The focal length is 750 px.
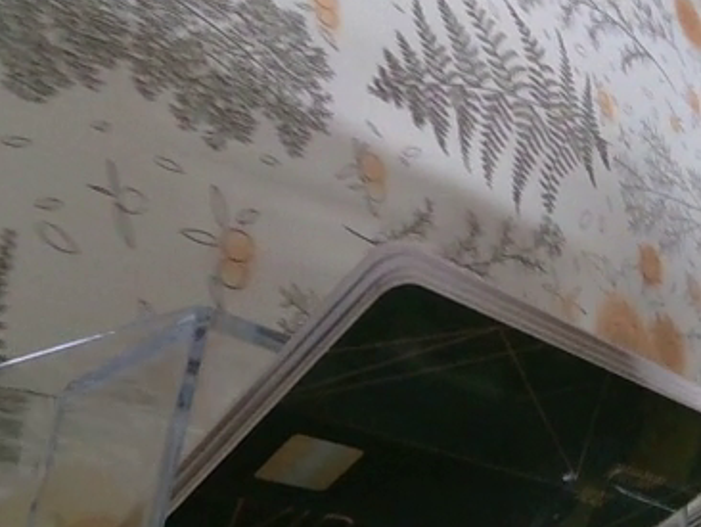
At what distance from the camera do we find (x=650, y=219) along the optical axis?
0.37 metres

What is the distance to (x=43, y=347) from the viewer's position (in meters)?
0.16

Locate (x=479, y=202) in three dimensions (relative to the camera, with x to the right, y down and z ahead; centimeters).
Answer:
(4.8, -2.3, 27.7)

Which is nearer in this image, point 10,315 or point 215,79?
point 10,315

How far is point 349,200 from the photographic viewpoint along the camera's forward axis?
0.23 meters

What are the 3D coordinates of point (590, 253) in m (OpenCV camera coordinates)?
(0.103, -0.004, 0.324)

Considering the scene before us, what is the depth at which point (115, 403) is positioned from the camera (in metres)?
0.17

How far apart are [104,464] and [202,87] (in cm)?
10.0

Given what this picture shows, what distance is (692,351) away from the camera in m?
0.37

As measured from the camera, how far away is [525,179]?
301 mm

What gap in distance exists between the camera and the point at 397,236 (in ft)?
0.80

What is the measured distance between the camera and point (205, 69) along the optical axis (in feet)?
0.66

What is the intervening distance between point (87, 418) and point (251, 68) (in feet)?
0.35

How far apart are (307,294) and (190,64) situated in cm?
7.1

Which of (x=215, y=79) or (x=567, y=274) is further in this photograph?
(x=567, y=274)

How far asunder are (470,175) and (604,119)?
0.401ft

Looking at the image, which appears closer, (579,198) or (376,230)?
(376,230)
